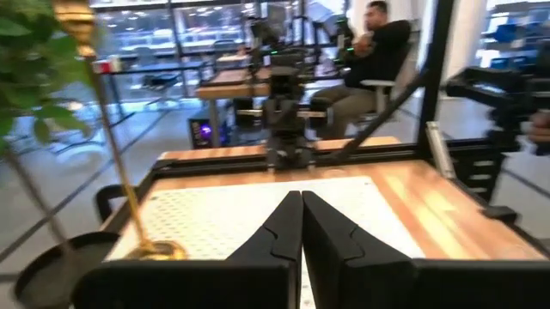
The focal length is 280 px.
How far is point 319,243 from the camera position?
7.7 centimetres

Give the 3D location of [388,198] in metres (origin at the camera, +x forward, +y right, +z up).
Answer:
(0.635, 0.254, -0.095)

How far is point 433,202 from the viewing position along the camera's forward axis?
60.7cm

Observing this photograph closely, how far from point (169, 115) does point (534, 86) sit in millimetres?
4690

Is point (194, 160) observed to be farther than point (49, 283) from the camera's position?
Yes

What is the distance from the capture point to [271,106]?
55.0 cm

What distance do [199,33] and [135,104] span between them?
1529 millimetres

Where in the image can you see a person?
(378, 43)

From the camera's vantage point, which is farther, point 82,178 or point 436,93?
point 82,178

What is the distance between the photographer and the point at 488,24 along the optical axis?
11.748 feet

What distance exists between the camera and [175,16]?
4.01m

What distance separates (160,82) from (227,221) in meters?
4.52

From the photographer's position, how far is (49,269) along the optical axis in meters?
0.36

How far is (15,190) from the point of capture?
2.63 m

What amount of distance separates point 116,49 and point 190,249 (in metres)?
4.80

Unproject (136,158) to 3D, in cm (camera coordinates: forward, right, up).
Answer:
(307.5, -156.3, -1.2)

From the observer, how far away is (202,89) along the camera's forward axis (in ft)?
6.15

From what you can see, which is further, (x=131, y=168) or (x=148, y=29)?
(x=148, y=29)
